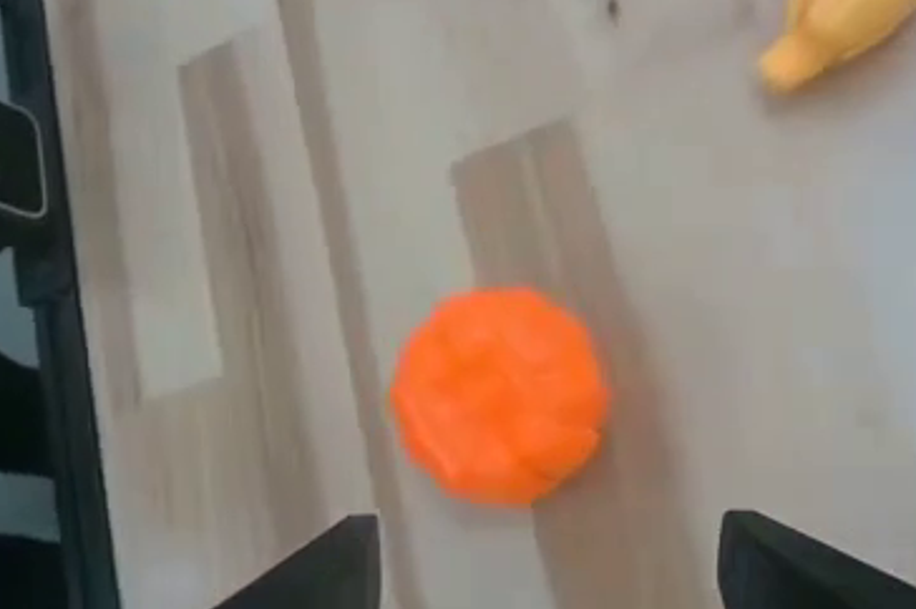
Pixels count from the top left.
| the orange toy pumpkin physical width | 4.8 cm |
